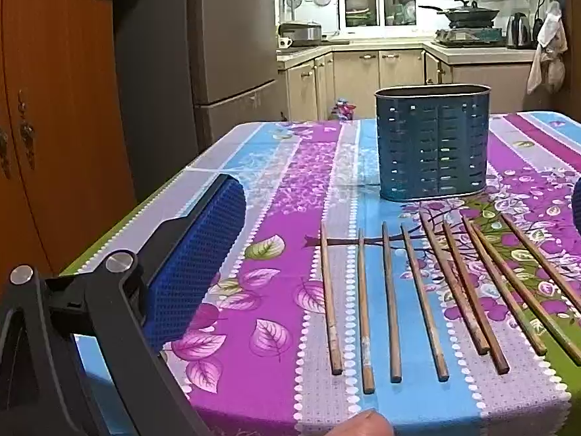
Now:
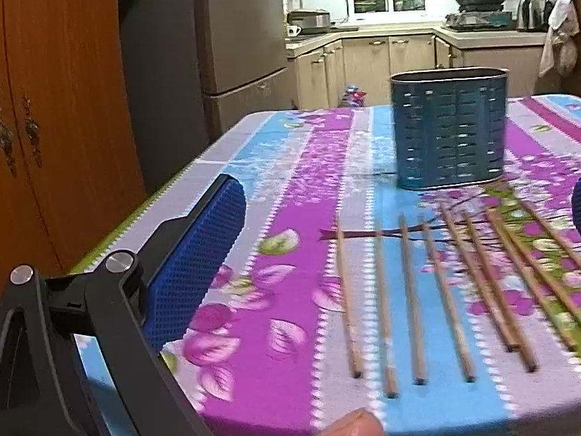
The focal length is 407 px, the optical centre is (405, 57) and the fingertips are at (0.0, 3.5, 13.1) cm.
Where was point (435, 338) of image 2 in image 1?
[411, 340]
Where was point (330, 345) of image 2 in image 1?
[312, 344]
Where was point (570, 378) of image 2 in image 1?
[540, 381]
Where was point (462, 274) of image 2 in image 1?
[440, 281]
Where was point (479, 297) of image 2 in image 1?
[454, 302]
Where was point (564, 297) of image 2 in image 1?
[536, 305]
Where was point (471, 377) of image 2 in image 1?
[445, 377]
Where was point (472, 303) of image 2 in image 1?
[448, 309]
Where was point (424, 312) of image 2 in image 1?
[402, 316]
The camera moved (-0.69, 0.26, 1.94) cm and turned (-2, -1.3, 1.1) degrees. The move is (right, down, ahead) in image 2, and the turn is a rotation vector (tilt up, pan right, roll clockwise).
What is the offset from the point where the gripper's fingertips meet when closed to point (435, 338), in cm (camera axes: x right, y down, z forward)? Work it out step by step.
Same point in image 1: (411, 340)
Lens distortion: too large to triangulate
Estimated depth ~ 24.0 cm
Right of the camera ~ 2.1 cm
Down from the camera ~ 20.1 cm
Offset = (right, down, depth) - fingertips = (2.1, 20.1, 24.0) - (0.0, 3.5, 13.1) = (2.1, 16.6, 10.9) cm
Between the fingers? no
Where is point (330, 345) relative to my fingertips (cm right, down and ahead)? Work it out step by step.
Same point in image 1: (312, 344)
Lens distortion: too large to triangulate
Estimated depth ~ 23.3 cm
Right of the camera ~ -5.3 cm
Down from the camera ~ 20.4 cm
Offset = (right, down, depth) - fingertips = (-5.3, 20.4, 23.3) - (0.0, 3.5, 13.1) = (-5.3, 16.9, 10.2) cm
Between the fingers? no
